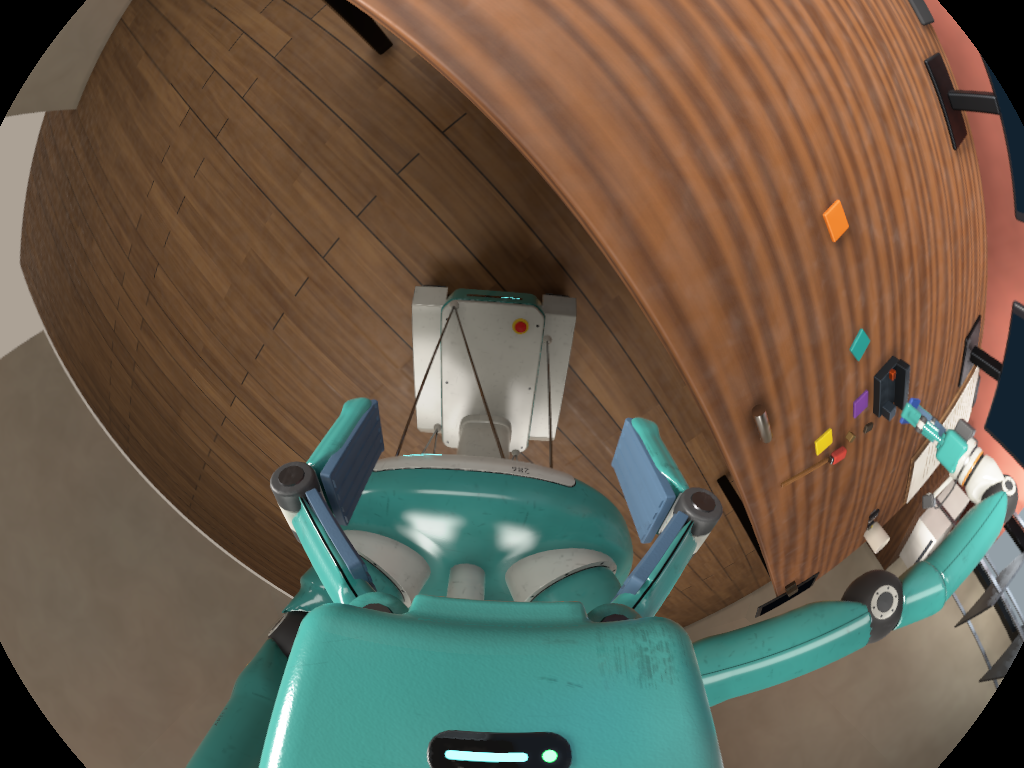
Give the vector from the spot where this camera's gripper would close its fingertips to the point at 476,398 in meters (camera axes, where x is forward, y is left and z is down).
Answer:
(0.947, 0.107, 0.026)

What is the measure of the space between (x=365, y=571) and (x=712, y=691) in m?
0.405

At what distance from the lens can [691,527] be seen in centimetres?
8.4

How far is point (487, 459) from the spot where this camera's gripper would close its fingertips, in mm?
314

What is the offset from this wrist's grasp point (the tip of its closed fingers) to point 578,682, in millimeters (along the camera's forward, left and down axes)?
(-98, -14, 25)

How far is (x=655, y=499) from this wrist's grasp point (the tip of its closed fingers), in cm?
6.4

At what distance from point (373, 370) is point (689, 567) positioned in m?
2.424

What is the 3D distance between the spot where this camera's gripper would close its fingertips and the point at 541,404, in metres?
1.041

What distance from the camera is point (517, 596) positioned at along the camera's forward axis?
409mm

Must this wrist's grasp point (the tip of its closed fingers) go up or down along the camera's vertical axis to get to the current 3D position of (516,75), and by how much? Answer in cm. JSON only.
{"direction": "up", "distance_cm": 33.5}

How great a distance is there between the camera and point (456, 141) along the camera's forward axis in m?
0.892

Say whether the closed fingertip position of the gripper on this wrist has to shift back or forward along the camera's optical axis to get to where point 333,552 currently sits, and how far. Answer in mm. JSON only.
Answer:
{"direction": "back", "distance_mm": 68}

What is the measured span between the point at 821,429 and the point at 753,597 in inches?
134.00

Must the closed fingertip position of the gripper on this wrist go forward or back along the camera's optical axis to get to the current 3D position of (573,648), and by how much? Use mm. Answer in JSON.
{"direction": "back", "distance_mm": 92}

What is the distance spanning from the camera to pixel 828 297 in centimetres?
35.7

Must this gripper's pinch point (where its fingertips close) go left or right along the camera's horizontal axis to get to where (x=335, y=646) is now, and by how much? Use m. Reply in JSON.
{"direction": "left", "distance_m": 0.023}

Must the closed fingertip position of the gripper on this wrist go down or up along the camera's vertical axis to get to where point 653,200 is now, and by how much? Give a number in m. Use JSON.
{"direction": "up", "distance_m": 0.219}

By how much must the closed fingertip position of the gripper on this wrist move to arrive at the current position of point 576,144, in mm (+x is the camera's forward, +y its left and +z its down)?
(157, -71, -265)

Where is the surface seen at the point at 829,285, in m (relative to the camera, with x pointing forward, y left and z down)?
(0.348, -0.476, -0.148)

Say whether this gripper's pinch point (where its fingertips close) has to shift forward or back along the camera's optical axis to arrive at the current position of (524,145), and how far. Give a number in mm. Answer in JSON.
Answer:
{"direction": "forward", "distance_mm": 159}
